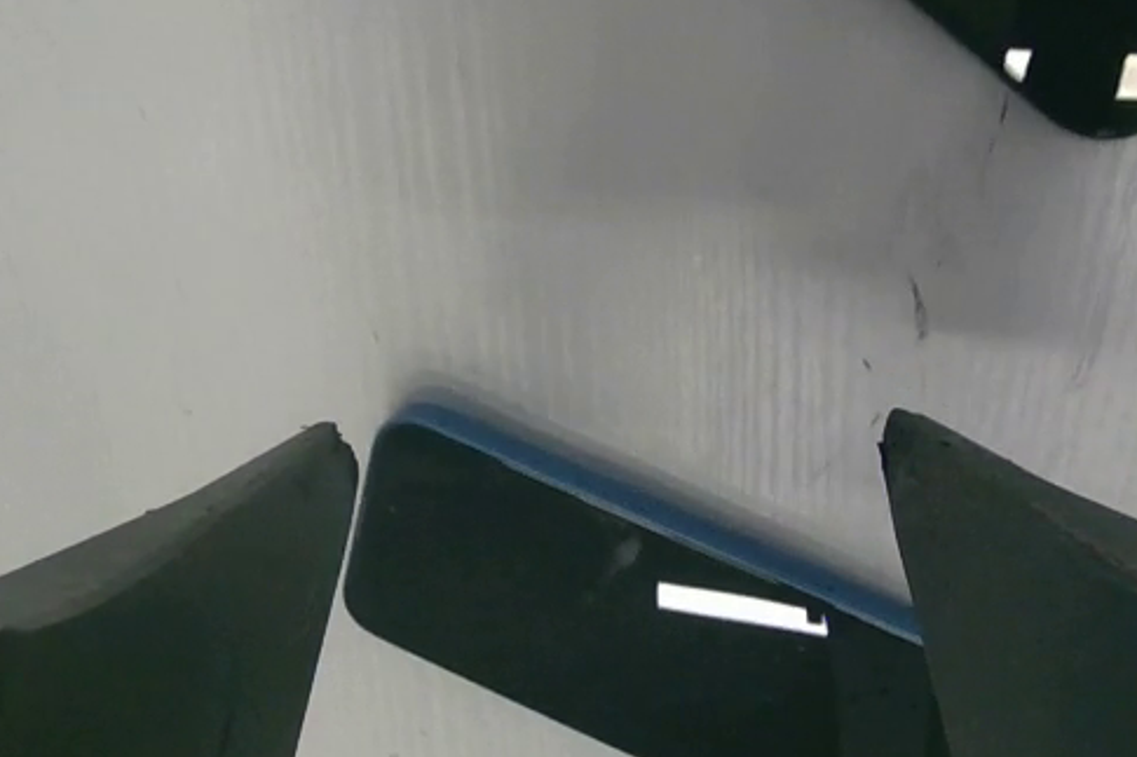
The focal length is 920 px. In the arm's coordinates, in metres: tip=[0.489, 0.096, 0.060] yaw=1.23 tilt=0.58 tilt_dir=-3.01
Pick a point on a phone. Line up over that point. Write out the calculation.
Phone: at (516, 563)
Going straight down, the gripper lands at: (681, 340)
Offset right in the picture ~ -0.037 m
Offset up in the picture ~ -0.059 m
Picture right, in the arm's axes = (cos(yaw), sin(yaw)) = (cos(1.23), sin(1.23)) = (0.334, 0.942)
Picture up, in the arm's axes = (-sin(yaw), cos(yaw)) = (-0.942, 0.334)
Move = offset right * picture right + offset up * picture up = -0.037 * (0.334, 0.942) + (-0.059) * (-0.942, 0.334) = (0.043, -0.055) m
Goal = tip + move = (0.489, 0.096) + (0.043, -0.055) = (0.532, 0.041) m
Length of the move = sqrt(0.043**2 + (-0.055)**2) = 0.070 m
Lined up to begin with (within 0.02 m)? 0.070 >= 0.02, so no
